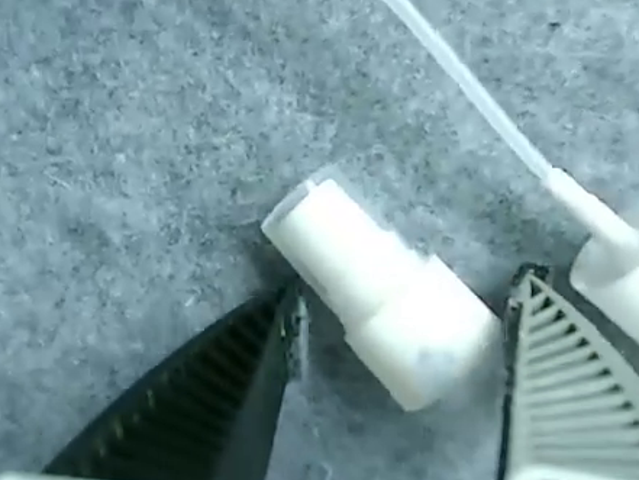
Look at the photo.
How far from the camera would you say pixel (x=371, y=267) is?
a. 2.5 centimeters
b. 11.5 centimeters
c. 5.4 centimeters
b
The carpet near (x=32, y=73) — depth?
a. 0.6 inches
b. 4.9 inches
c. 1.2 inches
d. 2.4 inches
b
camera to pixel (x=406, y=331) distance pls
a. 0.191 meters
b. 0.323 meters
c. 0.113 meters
c
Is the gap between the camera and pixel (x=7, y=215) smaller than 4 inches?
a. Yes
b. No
b
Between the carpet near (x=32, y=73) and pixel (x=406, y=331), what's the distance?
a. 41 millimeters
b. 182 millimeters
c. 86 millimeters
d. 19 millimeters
c
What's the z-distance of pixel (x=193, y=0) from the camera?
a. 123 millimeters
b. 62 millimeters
a
